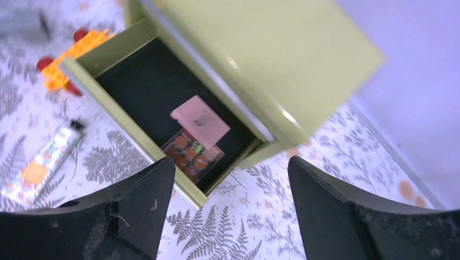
> Which way, right or left, would the brown palette travel in the picture if someone kicked it straight away from the cream tube?
Right
> Drawing a vertical line through the cream tube, how many of the brown palette and the cream tube lie strictly to its left in the picture: one or none?
None
